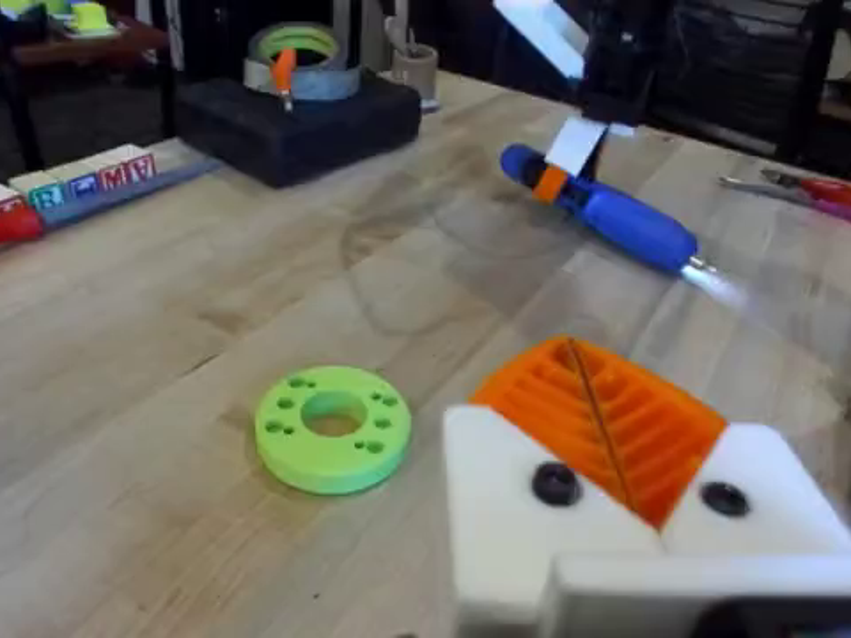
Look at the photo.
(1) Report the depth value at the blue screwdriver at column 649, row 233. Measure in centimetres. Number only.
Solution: 56.4
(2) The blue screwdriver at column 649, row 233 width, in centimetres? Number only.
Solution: 4.0
